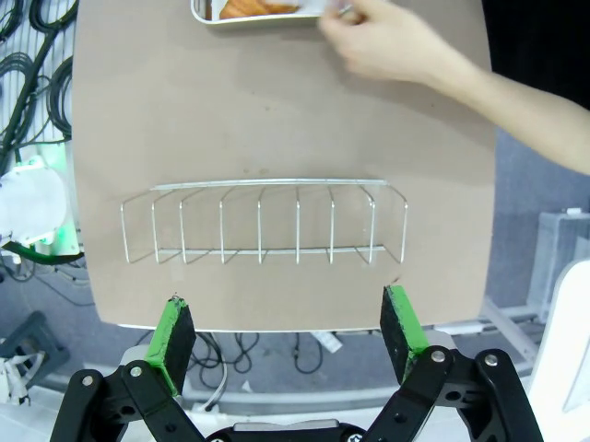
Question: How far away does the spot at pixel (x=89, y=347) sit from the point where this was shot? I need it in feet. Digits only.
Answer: 5.1

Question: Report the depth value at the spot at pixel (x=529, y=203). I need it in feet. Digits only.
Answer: 4.3

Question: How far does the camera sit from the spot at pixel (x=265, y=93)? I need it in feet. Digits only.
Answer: 1.3

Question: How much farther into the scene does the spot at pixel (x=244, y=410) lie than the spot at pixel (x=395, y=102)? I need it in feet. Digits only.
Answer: 3.7

